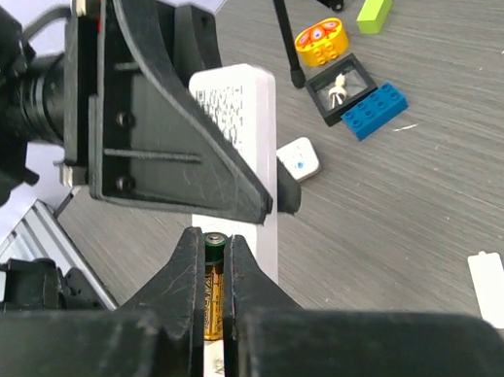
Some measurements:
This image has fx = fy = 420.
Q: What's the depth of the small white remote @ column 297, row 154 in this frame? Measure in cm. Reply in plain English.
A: The estimated depth of the small white remote @ column 297, row 154 from the camera is 48.7 cm.
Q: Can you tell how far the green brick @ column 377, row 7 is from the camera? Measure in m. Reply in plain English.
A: The camera sees the green brick @ column 377, row 7 at a depth of 0.521 m.
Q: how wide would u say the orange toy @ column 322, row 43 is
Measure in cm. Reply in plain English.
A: From the image, the width of the orange toy @ column 322, row 43 is estimated at 6.2 cm.
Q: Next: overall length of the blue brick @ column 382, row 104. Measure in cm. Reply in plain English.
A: Physically, the blue brick @ column 382, row 104 is about 6.4 cm in length.
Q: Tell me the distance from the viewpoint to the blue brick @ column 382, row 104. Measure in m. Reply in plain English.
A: Relative to the camera, the blue brick @ column 382, row 104 sits at a depth of 0.458 m.
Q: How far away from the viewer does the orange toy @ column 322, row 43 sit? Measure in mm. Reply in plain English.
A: Along the camera's viewing axis, the orange toy @ column 322, row 43 is 531 mm out.
